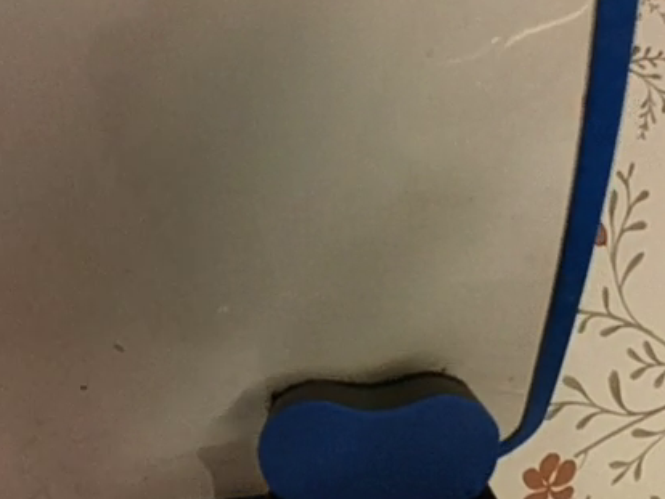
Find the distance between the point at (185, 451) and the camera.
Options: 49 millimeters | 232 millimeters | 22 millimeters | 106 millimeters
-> 106 millimeters
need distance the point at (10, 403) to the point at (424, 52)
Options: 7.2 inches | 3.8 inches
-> 3.8 inches
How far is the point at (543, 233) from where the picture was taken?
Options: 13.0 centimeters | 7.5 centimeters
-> 7.5 centimeters
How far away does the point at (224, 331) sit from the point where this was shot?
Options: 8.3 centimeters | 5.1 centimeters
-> 8.3 centimeters
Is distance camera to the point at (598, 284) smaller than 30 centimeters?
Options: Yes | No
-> Yes
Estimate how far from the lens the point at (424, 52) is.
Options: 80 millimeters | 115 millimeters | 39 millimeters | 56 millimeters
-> 56 millimeters
